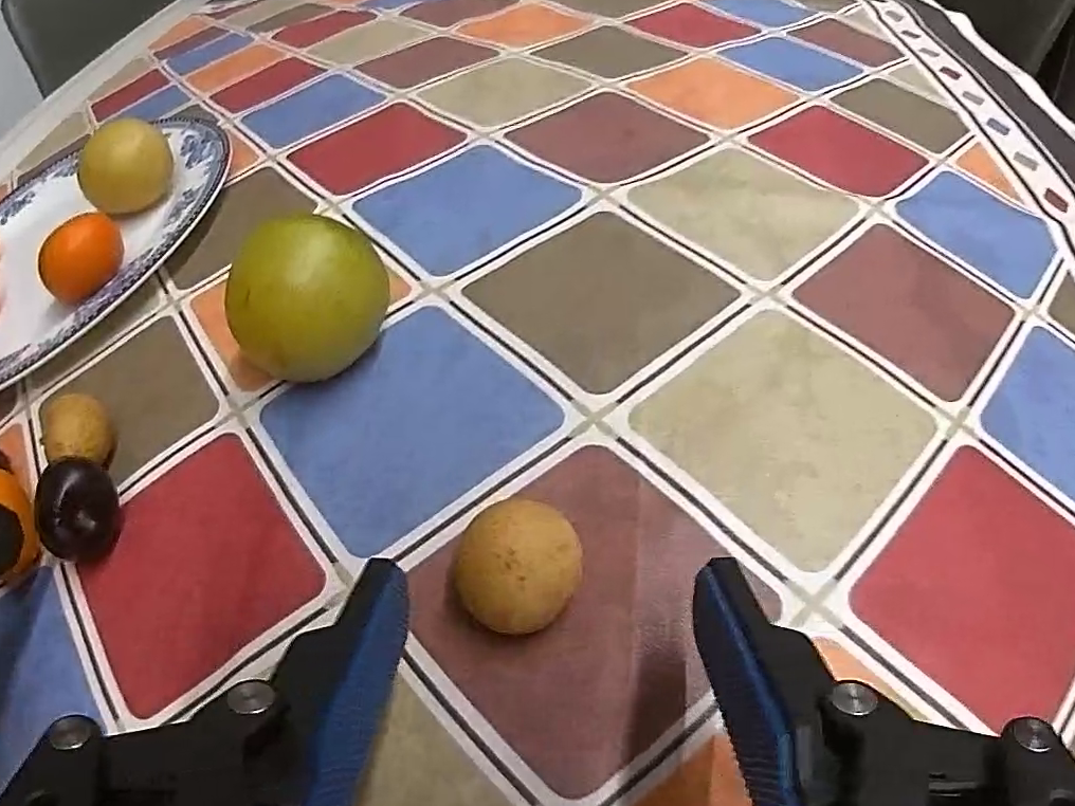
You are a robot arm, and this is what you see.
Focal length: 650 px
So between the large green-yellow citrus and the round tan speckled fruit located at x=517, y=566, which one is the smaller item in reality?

the round tan speckled fruit

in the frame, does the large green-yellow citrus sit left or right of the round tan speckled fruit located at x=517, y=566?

left

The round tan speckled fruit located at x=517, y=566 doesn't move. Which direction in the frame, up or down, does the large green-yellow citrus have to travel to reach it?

down

